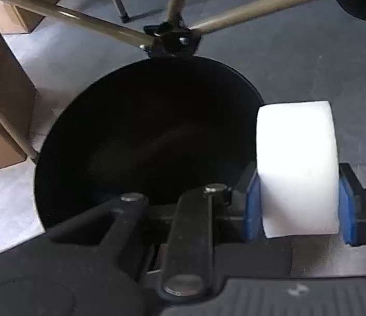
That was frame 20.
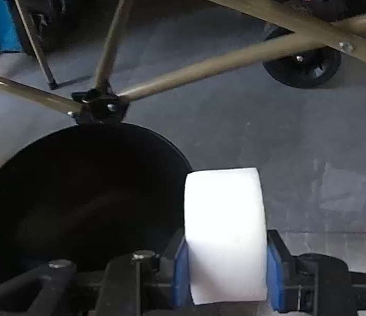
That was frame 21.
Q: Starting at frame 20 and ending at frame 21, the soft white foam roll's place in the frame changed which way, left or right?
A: Left.
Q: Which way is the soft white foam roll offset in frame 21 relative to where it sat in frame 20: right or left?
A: Left.
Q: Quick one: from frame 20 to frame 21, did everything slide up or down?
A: Down.
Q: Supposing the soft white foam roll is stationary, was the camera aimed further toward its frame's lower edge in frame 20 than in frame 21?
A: Yes.
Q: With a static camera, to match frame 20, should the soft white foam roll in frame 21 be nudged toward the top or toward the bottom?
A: Toward the top.
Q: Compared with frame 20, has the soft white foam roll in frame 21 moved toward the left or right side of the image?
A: Left.
